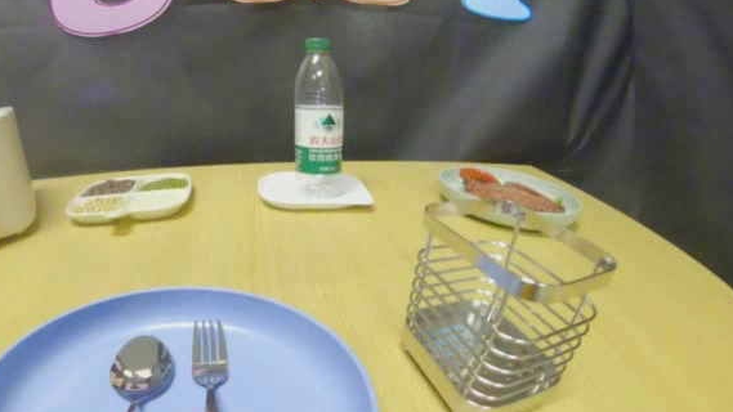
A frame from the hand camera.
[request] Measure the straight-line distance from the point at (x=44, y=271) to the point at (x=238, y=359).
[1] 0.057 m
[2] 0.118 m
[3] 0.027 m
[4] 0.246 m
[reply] 4
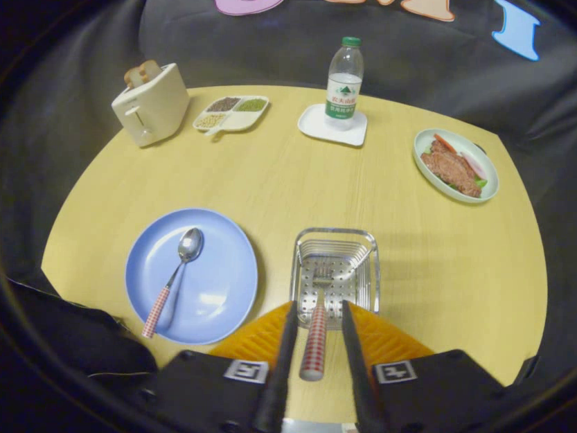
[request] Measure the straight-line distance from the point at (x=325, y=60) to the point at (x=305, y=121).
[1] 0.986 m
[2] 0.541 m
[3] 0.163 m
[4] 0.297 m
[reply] 4
